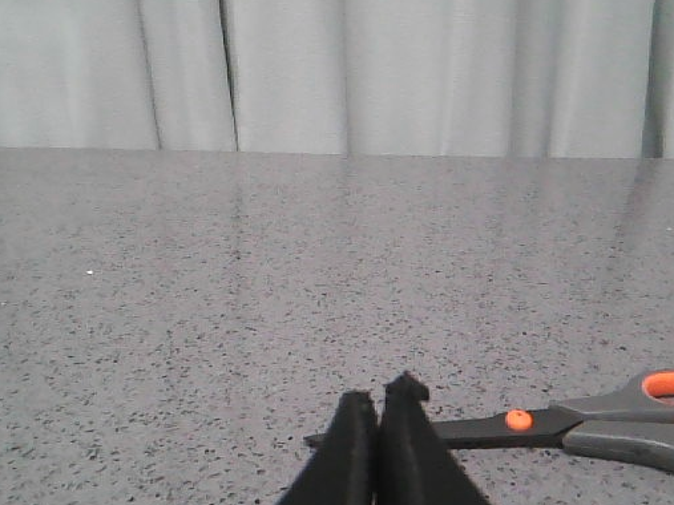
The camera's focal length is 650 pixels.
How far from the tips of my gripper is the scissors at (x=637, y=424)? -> 6.6 inches
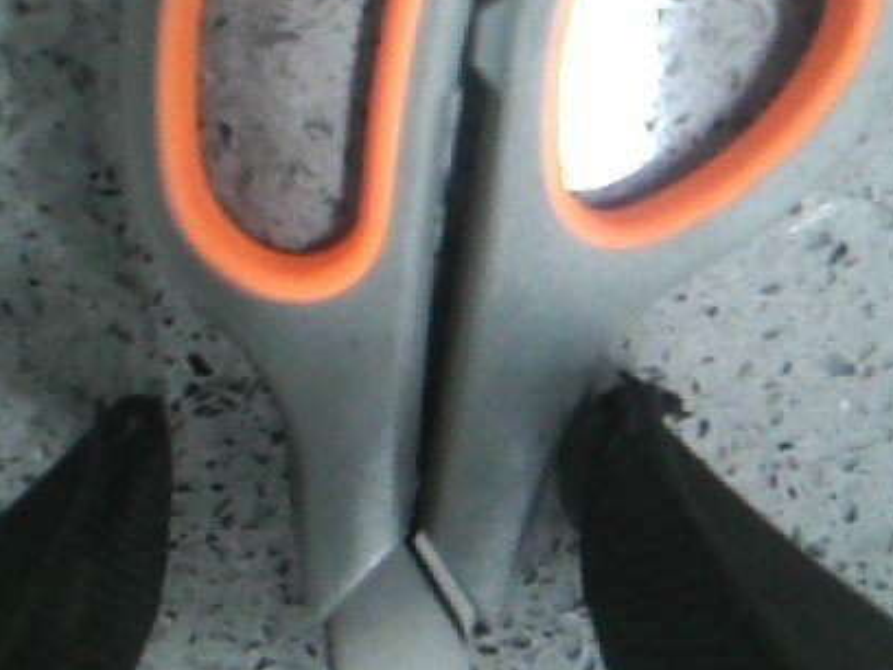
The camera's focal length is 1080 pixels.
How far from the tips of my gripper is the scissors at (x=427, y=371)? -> 0.5 inches
